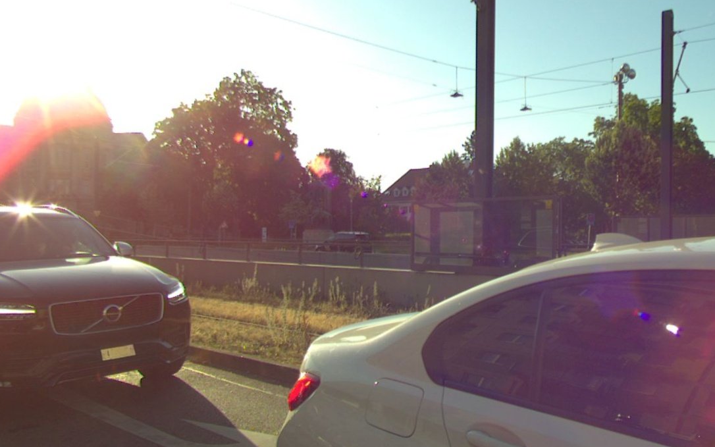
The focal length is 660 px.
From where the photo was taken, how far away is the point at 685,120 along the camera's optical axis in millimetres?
69980

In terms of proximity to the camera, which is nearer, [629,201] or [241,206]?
[629,201]

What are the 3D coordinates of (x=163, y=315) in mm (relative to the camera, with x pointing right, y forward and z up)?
(-1691, 6086, -787)

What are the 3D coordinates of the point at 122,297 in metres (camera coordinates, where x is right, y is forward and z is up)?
(-1.94, 5.81, -0.60)

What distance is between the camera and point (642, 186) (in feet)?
111

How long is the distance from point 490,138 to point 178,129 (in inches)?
2880

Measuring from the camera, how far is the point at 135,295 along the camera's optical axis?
586 cm

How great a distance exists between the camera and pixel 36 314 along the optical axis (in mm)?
5455

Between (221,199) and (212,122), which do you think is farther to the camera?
(212,122)

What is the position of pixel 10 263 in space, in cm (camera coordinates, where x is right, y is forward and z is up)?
(-368, 756, -42)

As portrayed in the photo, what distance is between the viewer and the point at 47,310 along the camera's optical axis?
5.36 metres

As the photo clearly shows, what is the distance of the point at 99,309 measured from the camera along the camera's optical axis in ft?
17.7

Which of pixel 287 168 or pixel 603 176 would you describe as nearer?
pixel 603 176

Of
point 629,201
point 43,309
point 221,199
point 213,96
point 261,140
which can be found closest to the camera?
point 43,309

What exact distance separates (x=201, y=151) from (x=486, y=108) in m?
70.6

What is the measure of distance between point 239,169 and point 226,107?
8115 mm

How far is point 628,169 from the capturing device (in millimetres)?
32984

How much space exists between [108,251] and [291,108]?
74253 millimetres

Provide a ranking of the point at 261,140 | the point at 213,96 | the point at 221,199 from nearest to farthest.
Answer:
the point at 221,199 → the point at 261,140 → the point at 213,96

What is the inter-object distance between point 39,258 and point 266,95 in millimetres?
72335

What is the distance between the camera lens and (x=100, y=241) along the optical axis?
7.39 meters

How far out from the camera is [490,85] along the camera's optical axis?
1086cm

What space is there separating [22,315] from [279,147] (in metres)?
69.6
